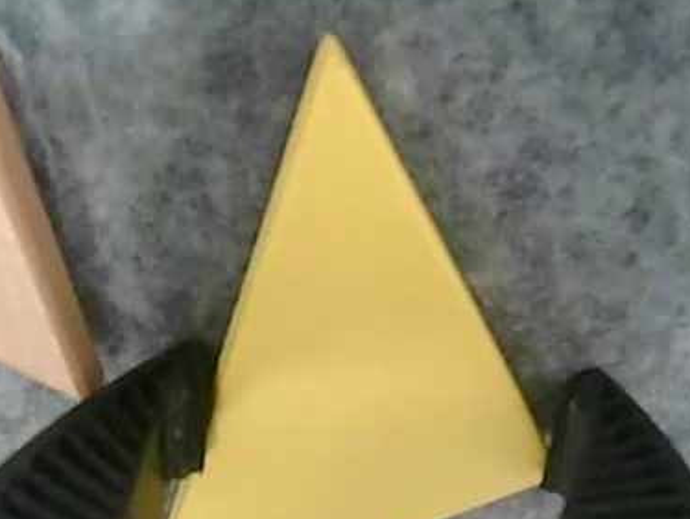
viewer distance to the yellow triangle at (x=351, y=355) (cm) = 10.8
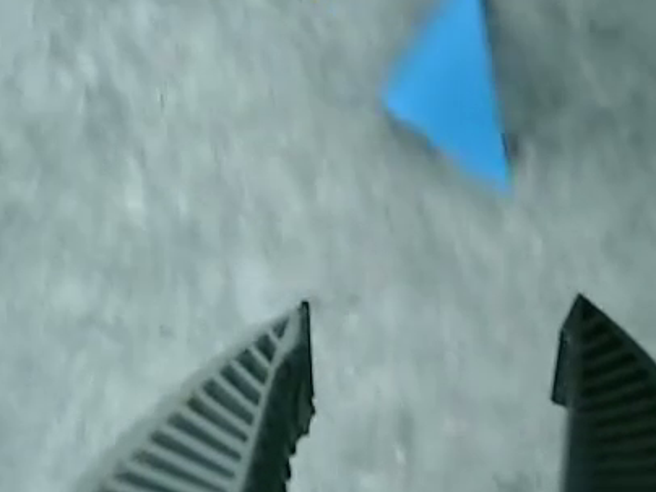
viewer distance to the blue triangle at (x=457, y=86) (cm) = 18.0
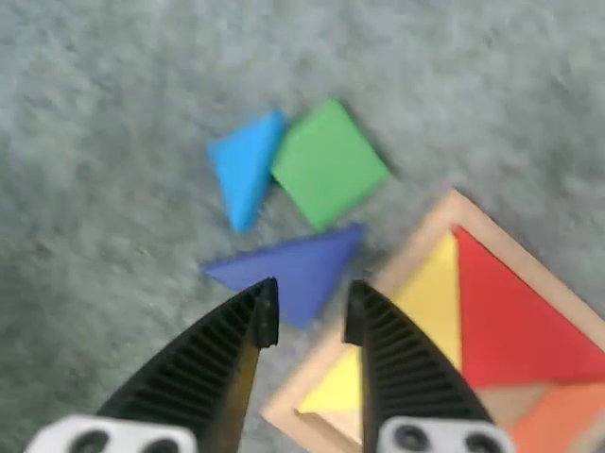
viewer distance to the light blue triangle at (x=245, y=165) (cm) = 15.6
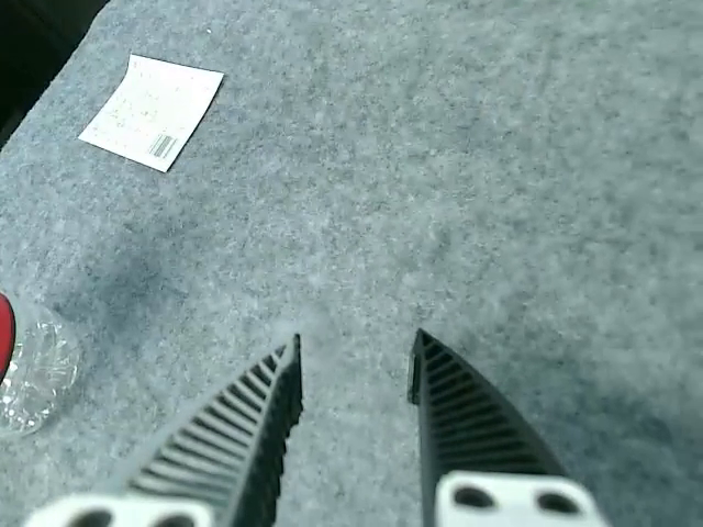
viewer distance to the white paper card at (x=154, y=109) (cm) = 28.8
